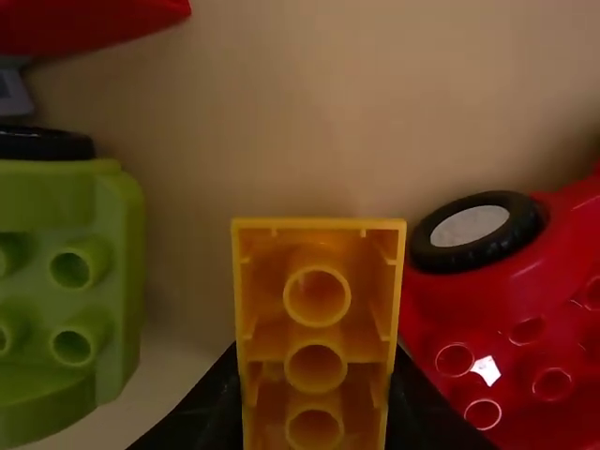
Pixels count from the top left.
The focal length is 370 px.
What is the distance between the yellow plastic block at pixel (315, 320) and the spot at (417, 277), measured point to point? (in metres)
It's about 0.024 meters.
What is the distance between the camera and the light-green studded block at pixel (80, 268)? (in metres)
Looks like 0.074 meters.
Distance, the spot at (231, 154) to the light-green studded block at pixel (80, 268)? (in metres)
Approximately 0.041 meters.
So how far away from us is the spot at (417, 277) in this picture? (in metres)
Depth: 0.077 meters.
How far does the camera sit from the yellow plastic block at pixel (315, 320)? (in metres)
That's 0.070 meters.
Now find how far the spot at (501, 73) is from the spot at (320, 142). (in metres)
Roughly 0.045 meters.
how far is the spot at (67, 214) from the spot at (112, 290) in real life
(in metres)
About 0.018 meters.
